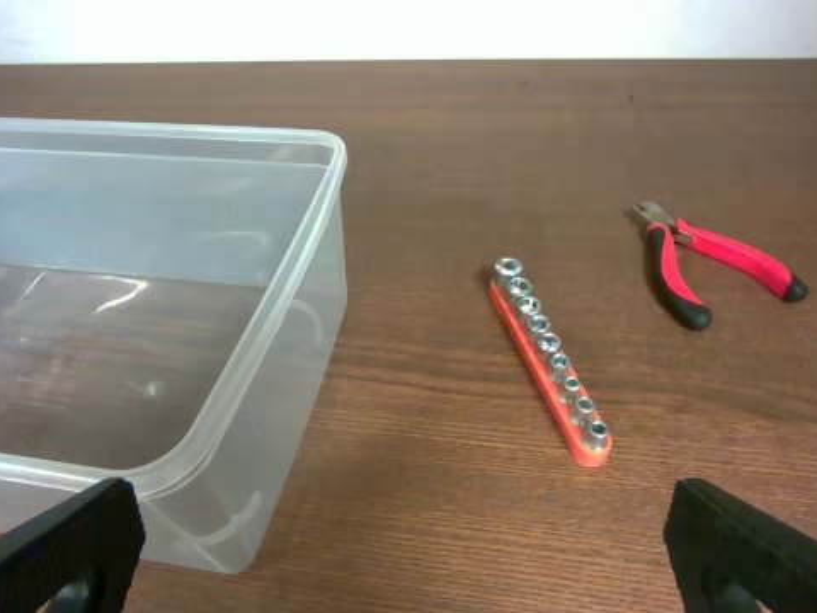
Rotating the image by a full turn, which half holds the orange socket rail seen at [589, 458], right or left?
right
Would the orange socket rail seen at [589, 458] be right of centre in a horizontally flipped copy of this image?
no
